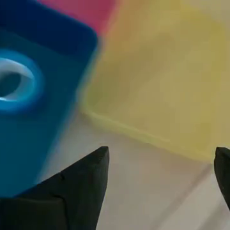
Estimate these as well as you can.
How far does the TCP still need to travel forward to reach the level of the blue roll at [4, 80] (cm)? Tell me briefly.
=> The approach depth from the fingertips to the blue roll at [4, 80] is about 12 cm.
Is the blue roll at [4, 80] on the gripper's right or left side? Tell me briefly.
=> For alignment with the blue roll at [4, 80], the direction of travel is left.
